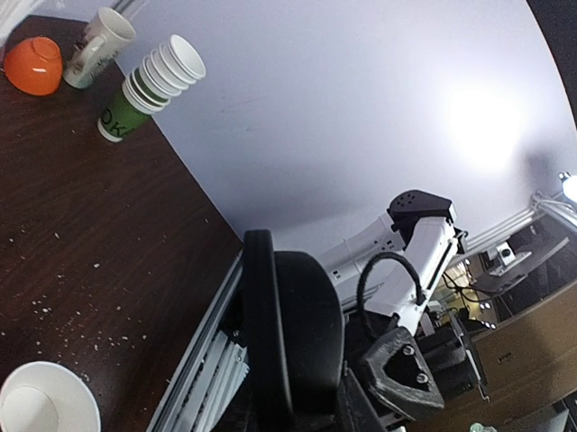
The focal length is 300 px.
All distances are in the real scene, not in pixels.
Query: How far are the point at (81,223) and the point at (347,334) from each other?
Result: Close to 37.9 cm.
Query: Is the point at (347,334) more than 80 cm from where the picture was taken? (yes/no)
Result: No.
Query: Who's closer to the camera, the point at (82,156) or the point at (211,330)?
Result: The point at (82,156) is in front.
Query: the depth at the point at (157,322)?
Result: 39.3 cm or so.
